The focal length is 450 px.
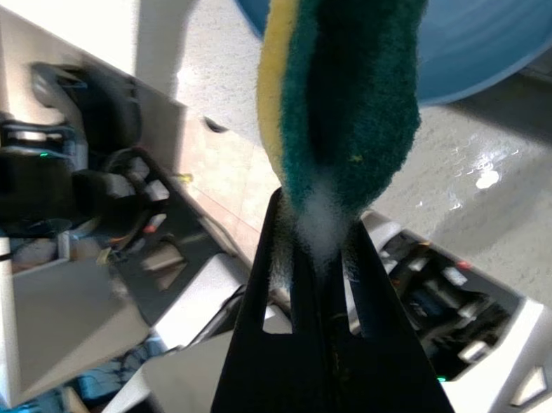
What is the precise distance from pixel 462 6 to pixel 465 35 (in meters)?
0.019

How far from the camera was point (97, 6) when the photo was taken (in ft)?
1.893

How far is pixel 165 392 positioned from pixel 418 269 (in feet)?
2.878

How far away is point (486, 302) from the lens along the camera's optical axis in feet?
3.353

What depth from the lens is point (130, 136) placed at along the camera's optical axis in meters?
2.064

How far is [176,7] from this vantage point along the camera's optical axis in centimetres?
47.7

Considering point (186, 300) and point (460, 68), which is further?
point (186, 300)

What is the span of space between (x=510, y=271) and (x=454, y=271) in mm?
738

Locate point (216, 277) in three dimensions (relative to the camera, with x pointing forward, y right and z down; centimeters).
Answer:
(53.6, -7.1, 8.4)

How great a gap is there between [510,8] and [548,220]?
0.433 feet

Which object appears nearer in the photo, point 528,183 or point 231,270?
point 528,183

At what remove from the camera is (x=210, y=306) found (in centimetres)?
53.6

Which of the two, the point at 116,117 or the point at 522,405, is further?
the point at 116,117

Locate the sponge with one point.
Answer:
(343,83)

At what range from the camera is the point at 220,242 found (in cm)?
54.6

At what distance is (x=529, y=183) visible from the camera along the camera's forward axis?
292mm

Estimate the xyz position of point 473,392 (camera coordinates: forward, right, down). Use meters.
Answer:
(1.004, 0.441, 0.415)

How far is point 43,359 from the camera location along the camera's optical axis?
1.667 metres
